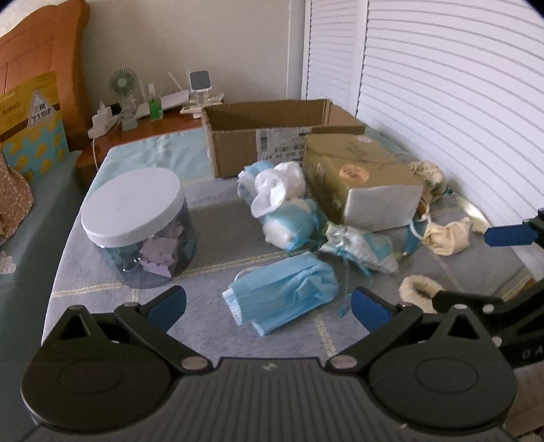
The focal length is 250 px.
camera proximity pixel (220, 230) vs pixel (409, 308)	Pixel (409, 308).
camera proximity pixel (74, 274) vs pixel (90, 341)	Pixel (90, 341).
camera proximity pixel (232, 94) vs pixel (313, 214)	Pixel (313, 214).
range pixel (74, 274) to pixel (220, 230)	17.5 centimetres.
